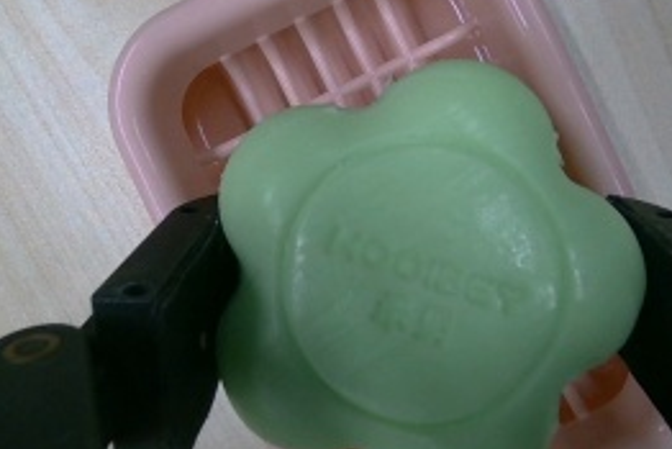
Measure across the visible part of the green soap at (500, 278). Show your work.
True span ≈ 5.4 cm
Edges: (243, 274), (643, 281)
Span in pixels = √((643 - 243)² + (281 - 274)²) = 400 px
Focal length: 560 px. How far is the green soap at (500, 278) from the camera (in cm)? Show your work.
Depth = focal length × true span / span in pixels = 560 × 5.4 / 400 = 7.6 cm
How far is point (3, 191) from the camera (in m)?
0.141
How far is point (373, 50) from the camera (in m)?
0.120
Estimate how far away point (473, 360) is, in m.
0.069
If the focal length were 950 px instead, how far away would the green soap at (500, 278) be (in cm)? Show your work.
Depth = focal length × true span / span in pixels = 950 × 5.4 / 400 = 12.8 cm
